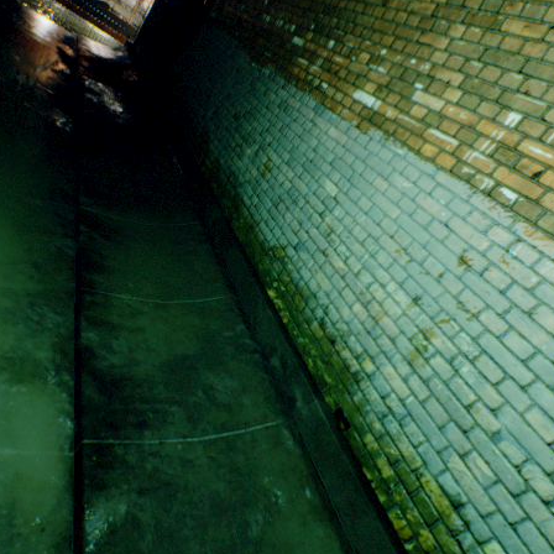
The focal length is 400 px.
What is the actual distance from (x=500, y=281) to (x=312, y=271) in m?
1.37

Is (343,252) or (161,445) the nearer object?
(161,445)

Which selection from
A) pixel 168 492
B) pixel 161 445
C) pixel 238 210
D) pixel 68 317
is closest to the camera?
pixel 168 492

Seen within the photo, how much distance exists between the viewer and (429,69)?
2918 millimetres

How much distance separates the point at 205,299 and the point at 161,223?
1.31 m

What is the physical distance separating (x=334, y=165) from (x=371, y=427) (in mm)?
2070

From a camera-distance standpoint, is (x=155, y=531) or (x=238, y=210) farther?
(x=238, y=210)

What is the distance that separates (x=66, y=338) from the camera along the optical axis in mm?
2692

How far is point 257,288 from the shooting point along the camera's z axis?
3593 mm

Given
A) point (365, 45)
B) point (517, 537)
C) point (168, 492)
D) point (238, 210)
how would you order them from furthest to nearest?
point (238, 210), point (365, 45), point (168, 492), point (517, 537)

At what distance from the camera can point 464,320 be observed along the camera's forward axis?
2.38 metres

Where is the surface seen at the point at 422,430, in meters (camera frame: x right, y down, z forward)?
(0.79, 0.84, 2.40)

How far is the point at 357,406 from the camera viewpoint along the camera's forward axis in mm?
2720

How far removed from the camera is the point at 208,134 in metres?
5.49

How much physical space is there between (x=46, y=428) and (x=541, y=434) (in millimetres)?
2496

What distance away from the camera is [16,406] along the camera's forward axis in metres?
2.14

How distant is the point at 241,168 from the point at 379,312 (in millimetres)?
2577

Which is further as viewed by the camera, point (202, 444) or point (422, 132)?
point (422, 132)

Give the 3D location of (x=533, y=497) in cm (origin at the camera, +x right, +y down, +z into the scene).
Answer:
(112, 96, 200)

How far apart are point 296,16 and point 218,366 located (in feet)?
13.4

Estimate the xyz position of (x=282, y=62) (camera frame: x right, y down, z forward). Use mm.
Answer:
(54, -2541, 4500)

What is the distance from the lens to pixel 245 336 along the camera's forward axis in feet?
10.9

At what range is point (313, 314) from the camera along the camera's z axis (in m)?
3.19
